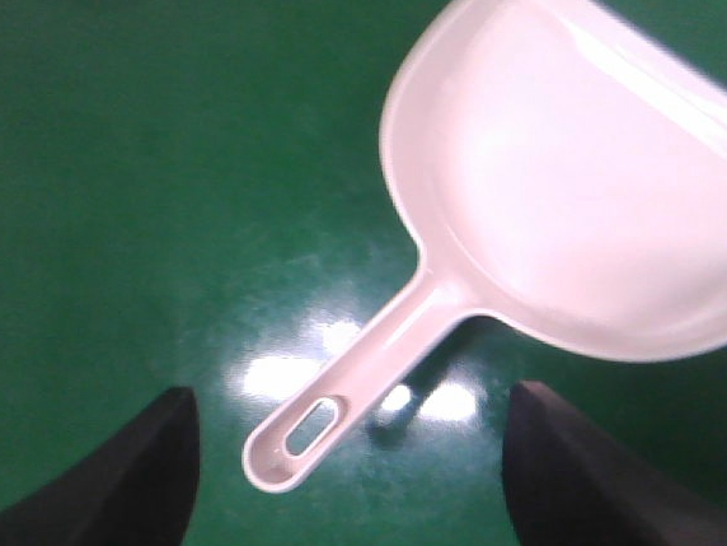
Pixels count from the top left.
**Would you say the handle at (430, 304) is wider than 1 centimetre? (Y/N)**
Y

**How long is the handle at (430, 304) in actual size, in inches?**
Maybe 4.9 inches.

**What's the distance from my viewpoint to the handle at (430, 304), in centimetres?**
Around 28.5 centimetres.

